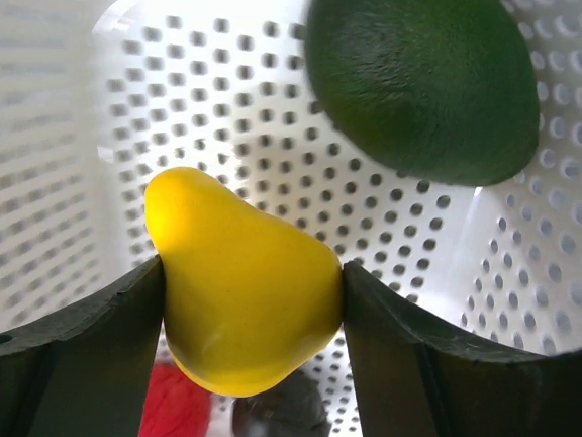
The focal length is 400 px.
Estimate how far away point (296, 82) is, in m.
0.170
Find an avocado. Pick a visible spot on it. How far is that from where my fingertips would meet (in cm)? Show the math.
Where the fingertips would meet: at (252, 268), depth ~ 14.9 cm
Avocado: at (418, 65), depth ~ 11.0 cm
Forward = object depth - fingertip depth = 11.0 - 14.9 = -3.9 cm
Right of the fingertips ~ 4.8 cm
Down from the fingertips ~ -6.1 cm
Distance = sqrt(forward**2 + right**2 + down**2) = sqrt((-3.9)**2 + 4.8**2 + (-6.1)**2) = 8.7 cm
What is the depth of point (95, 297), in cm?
10.4
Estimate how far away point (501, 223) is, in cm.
16.7
